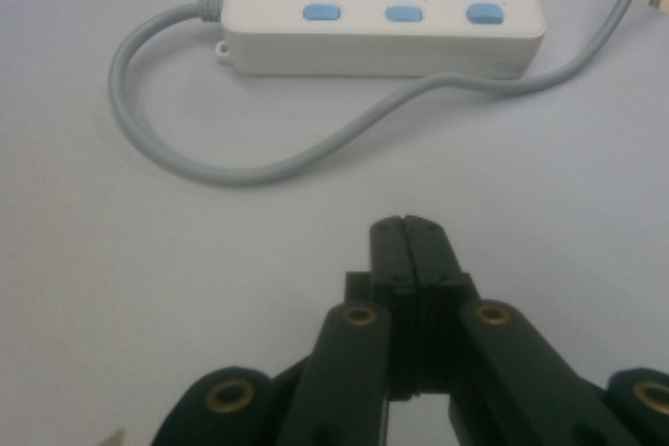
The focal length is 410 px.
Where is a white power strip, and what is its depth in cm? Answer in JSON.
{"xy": [311, 38], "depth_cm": 19.9}
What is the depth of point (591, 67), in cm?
23.8
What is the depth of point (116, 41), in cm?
23.0
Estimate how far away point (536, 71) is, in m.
0.234
